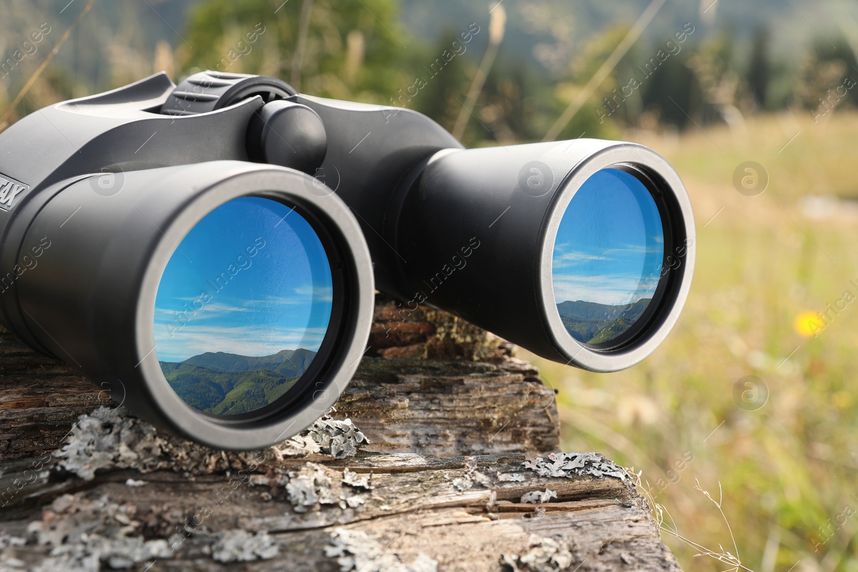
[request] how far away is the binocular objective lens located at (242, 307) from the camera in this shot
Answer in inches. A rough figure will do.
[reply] It's about 8 in away.
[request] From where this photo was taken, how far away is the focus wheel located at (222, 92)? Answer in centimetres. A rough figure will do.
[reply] I'd say 24 cm.
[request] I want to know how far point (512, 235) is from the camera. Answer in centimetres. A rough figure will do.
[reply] Approximately 22 cm.
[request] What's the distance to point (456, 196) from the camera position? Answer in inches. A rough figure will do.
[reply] Point (456, 196) sits about 9 in away.
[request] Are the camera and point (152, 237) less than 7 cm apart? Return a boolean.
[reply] False
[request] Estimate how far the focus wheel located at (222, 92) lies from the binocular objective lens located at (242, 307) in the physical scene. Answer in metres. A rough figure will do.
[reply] Looks like 0.07 m.
